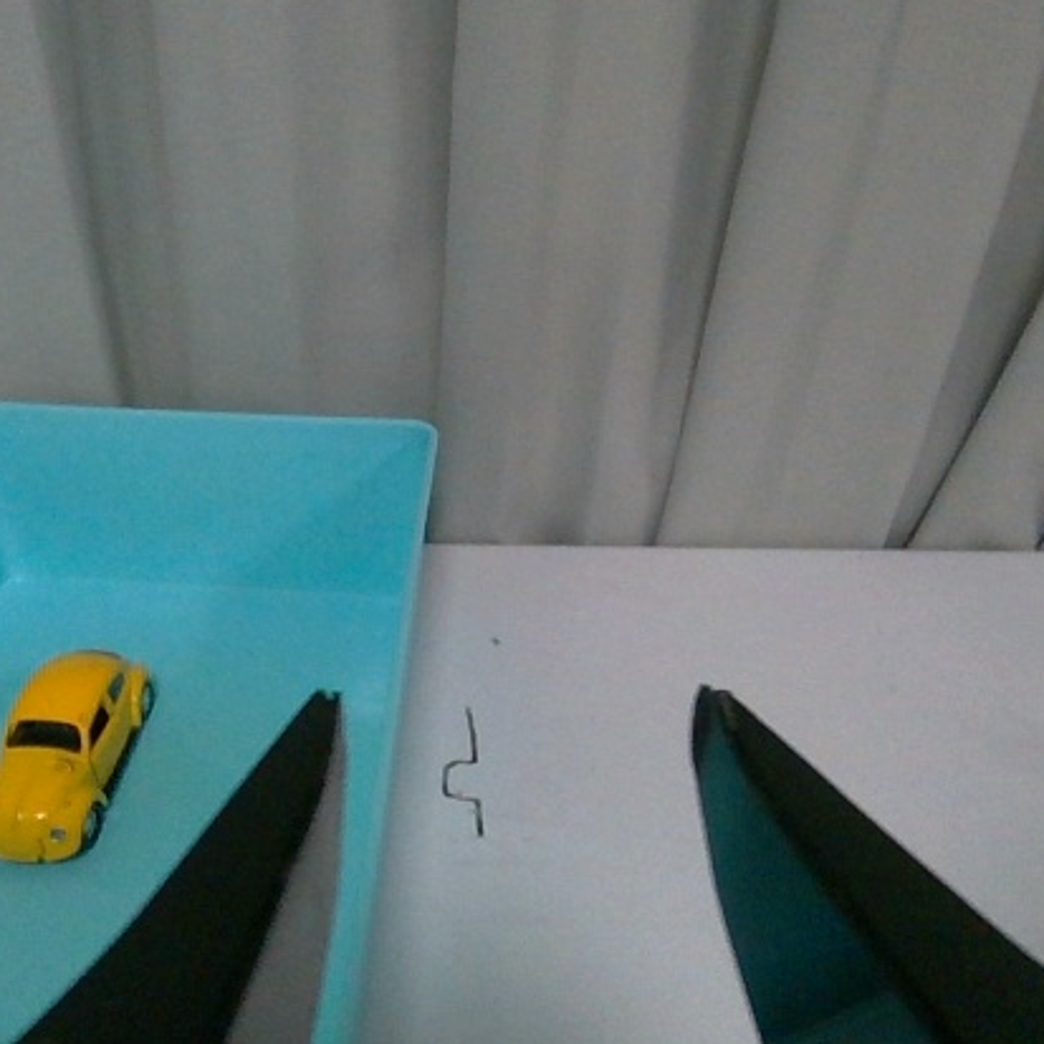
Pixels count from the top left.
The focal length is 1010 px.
i need the depth for the yellow beetle toy
(in millimetres)
=> ~384 millimetres
Does the width of the yellow beetle toy exceed 20 millimetres? True or false?
=> true
How long is the yellow beetle toy? (in millimetres)
=> ~86 millimetres
